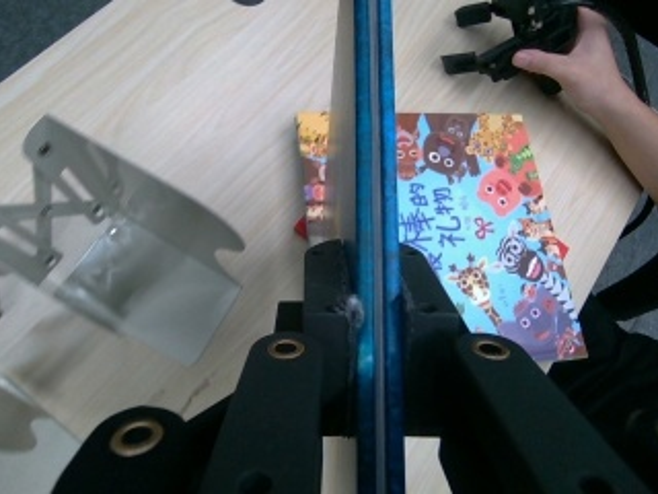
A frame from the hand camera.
depth separation the metal book rack @ (126, 262) to the surface at (615, 353) (inches) = 6.5
camera-to-surface at (153, 157) distance (inches) = 17.1
estimated 3D distance, the metal book rack @ (126, 262) to the surface at (424, 36) (inches) = 17.0
depth reading for the surface at (424, 36) (inches) = 21.5
the surface at (482, 322) camera depth (inches) = 16.4
depth at the surface at (642, 359) (inches) = 21.8
